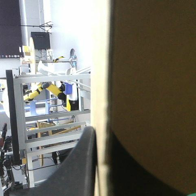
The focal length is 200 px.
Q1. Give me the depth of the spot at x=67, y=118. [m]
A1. 3.90

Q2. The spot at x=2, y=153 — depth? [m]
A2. 2.03

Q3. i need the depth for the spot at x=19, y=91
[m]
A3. 1.67

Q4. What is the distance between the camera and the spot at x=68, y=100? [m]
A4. 3.46

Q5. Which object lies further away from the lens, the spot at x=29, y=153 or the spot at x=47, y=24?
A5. spot at x=47, y=24

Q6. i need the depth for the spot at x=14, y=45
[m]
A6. 5.09

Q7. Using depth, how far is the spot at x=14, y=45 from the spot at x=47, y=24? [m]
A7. 1.03

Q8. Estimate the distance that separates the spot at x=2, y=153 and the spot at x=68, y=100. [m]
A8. 1.58

